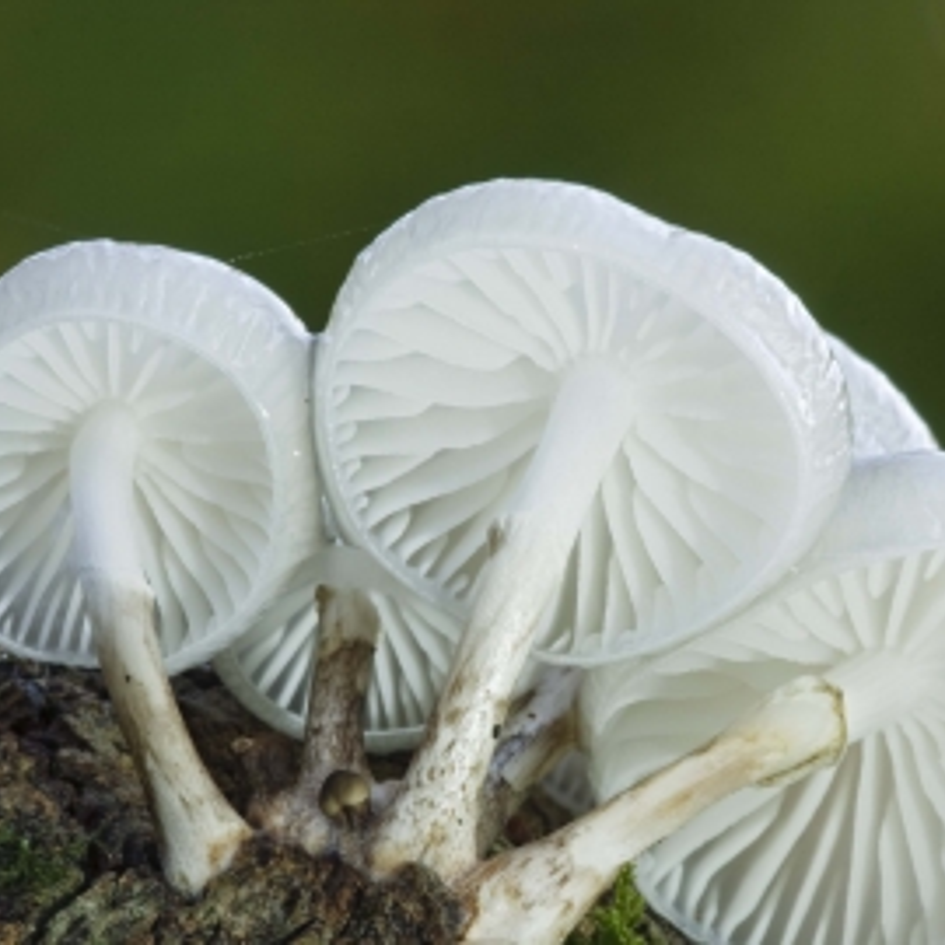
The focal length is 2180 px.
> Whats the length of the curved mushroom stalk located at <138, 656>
38 mm
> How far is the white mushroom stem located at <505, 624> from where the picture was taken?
173 mm
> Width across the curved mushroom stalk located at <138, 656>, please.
5 mm
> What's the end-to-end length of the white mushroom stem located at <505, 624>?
44 mm
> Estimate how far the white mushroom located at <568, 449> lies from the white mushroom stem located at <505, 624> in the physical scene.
15 mm
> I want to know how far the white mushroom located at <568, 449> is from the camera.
175 mm
